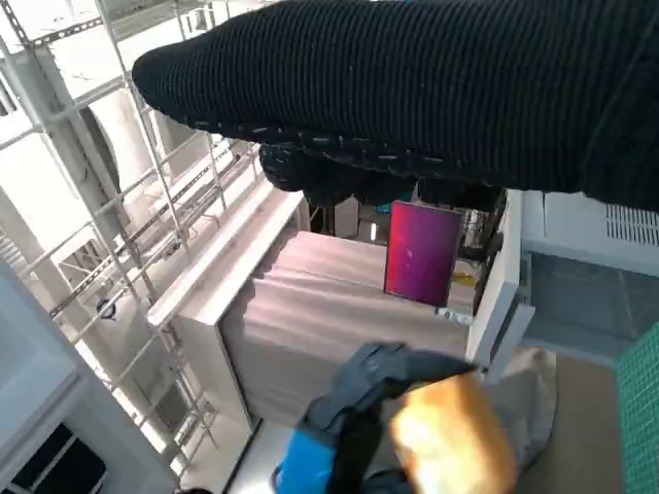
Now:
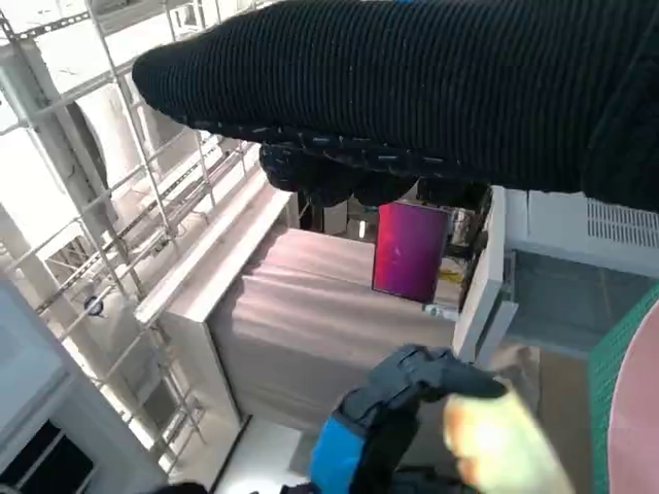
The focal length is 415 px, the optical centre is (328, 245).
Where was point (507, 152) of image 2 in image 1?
on the gripper
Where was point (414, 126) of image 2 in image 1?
on the gripper
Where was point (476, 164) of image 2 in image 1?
on the gripper
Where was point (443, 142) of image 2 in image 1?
on the gripper
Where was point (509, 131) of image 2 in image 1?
on the gripper
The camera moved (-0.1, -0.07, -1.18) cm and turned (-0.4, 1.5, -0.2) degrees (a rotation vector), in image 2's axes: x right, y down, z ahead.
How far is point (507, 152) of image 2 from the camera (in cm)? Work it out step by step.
Same point in image 1: it moves with the camera, so can't triangulate
Depth by eye ≈ 6.6 cm
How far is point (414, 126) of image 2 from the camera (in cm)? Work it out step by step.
Same point in image 1: it moves with the camera, so can't triangulate
Depth by eye ≈ 7.0 cm
